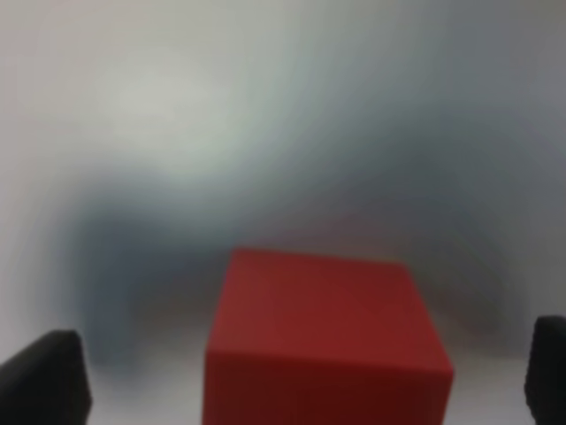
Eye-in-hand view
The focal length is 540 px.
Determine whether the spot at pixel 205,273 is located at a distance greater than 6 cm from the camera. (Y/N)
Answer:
Y
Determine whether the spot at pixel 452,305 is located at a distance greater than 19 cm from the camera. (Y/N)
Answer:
N
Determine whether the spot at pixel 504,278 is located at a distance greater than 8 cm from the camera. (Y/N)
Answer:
Y
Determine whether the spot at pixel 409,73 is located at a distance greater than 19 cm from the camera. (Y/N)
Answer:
N
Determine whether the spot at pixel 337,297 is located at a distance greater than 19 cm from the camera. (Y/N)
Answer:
N
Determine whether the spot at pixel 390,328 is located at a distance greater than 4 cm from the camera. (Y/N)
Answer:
Y
